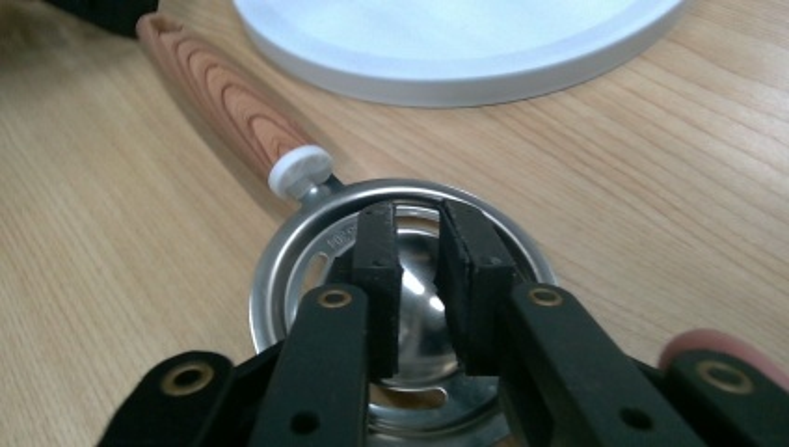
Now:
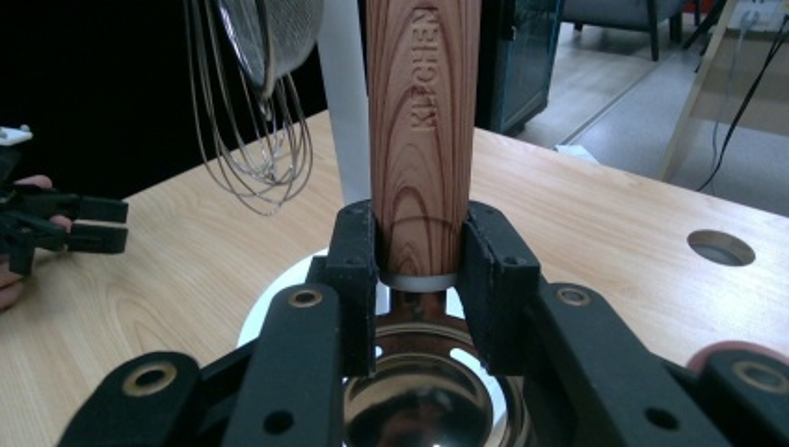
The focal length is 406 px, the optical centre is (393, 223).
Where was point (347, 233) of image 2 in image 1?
on the gripper
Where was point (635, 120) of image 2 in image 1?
out of view
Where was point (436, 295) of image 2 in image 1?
moved
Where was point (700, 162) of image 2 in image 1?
out of view
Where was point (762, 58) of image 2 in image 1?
out of view
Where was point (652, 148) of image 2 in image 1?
out of view
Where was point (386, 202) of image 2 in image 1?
moved
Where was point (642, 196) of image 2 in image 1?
out of view
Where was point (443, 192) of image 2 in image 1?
moved
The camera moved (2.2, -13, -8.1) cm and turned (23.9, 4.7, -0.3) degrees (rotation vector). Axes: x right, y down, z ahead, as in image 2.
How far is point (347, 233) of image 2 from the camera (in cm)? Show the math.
Same point in image 1: it moves with the camera, so can't triangulate
Depth by eye ≈ 8.8 cm
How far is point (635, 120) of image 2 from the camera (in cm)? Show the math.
Same point in image 1: out of view, so can't triangulate
Depth by eye ≈ 204.8 cm
